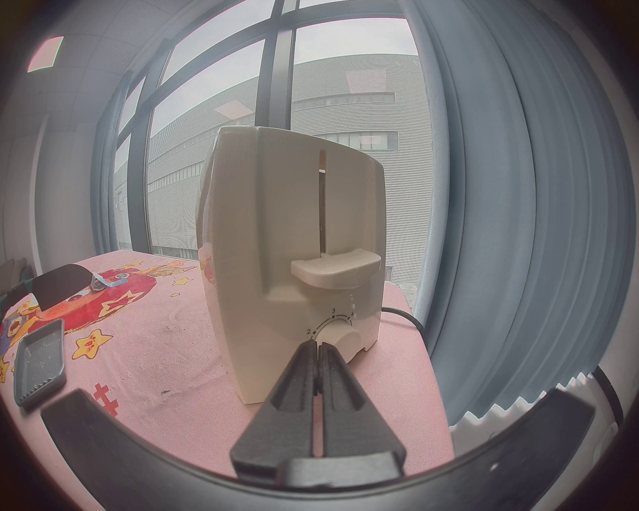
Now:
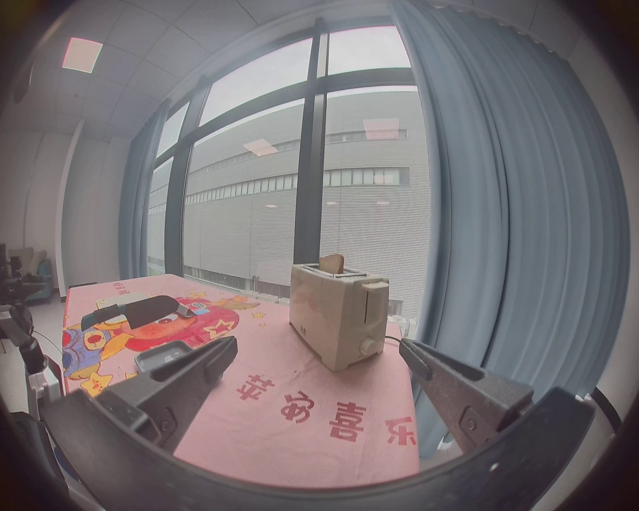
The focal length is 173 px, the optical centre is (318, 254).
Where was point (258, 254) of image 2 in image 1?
hidden
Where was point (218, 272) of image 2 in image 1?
[182, 244]
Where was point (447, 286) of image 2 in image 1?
[463, 232]
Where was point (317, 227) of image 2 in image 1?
hidden
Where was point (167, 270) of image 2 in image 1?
[134, 251]
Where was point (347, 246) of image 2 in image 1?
hidden
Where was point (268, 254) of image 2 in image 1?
hidden
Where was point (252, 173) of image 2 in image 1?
[209, 123]
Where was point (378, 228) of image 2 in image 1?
hidden
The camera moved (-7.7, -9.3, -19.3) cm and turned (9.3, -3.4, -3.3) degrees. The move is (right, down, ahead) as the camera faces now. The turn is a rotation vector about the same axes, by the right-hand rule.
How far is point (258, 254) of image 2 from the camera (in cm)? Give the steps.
In image 1: hidden, so can't triangulate
Depth ≈ 108.0 cm
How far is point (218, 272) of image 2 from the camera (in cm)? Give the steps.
In image 1: (182, 244)
Lens distortion: too large to triangulate
Depth ≈ 123.9 cm
